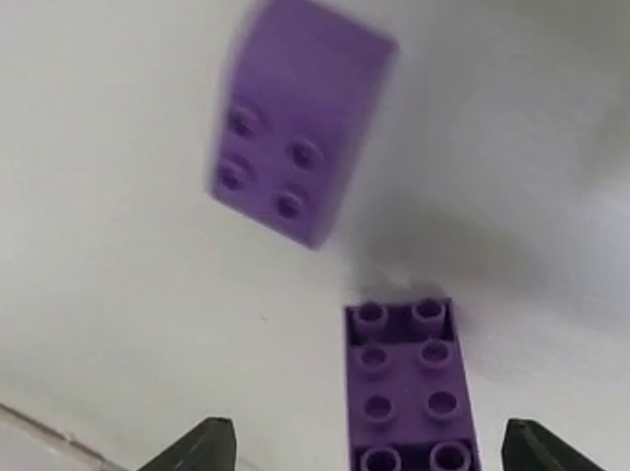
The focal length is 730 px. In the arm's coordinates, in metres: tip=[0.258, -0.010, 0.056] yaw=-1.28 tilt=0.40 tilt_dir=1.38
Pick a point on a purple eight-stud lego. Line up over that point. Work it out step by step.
Purple eight-stud lego: at (411, 425)
Spot straight below the gripper: (454, 262)
Gap right in the picture ~ 0.003 m
Gap up in the picture ~ -0.020 m
Picture right, in the arm's axes = (cos(yaw), sin(yaw)) = (cos(-1.28), sin(-1.28)) = (0.287, -0.958)
Picture up, in the arm's axes = (-sin(yaw), cos(yaw)) = (0.958, 0.287)
Move = gap right * picture right + gap up * picture up = 0.003 * (0.287, -0.958) + (-0.020) * (0.958, 0.287) = (-0.018, -0.009) m
Goal = tip + move = (0.258, -0.010) + (-0.018, -0.009) = (0.240, -0.019) m
Length of the move = sqrt((-0.018)**2 + (-0.009)**2) = 0.02012 m
Lined up to begin with (within 0.02 m)? 0.02012 >= 0.02, so no
